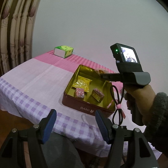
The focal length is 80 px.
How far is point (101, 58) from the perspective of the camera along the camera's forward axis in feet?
2.077

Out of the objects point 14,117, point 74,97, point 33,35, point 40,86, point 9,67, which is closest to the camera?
point 74,97

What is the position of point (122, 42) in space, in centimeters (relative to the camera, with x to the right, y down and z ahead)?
(30.9, -33.1, 51.2)

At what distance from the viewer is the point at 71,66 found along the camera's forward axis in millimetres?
465

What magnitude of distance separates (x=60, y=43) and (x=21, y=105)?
630 millimetres

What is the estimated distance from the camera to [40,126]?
0.066 m

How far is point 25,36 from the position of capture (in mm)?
559

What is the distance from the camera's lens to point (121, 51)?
16.3cm

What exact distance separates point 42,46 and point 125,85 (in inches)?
33.00

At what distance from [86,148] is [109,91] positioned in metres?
0.260

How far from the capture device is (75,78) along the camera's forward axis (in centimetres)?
37.4

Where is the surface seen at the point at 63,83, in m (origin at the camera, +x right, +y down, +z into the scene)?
(-0.086, -0.003, 0.328)

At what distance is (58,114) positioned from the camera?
0.702 ft

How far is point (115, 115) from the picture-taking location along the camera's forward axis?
0.283 meters

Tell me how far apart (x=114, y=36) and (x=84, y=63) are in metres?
0.334

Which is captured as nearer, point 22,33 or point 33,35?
point 22,33

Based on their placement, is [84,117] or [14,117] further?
[14,117]
